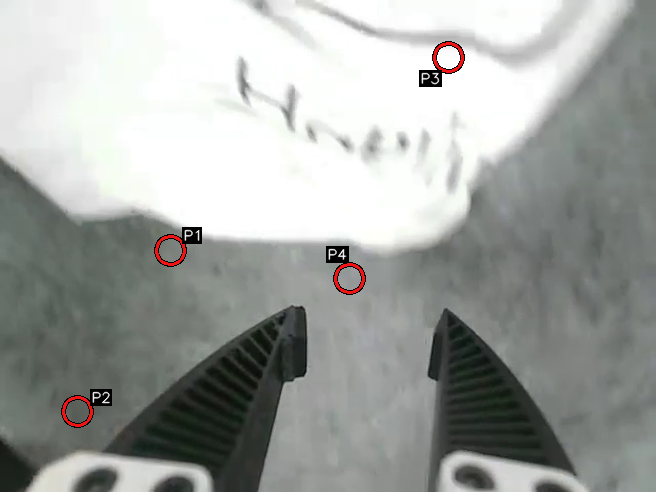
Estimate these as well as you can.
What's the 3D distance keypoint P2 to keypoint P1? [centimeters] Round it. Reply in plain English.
Going straight from keypoint P2 to keypoint P1 covers 10 cm.
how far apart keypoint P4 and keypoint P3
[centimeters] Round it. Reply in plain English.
distance from keypoint P4 to keypoint P3 is roughly 8 cm
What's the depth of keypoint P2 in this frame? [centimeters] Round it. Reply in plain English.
Measured from the camera, keypoint P2 is 21 cm away.
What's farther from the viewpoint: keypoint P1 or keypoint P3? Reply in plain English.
Of keypoint P1 and keypoint P3, the one farther from the camera is keypoint P1.
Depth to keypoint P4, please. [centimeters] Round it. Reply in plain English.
Keypoint P4 appears at a camera distance of 18 cm.
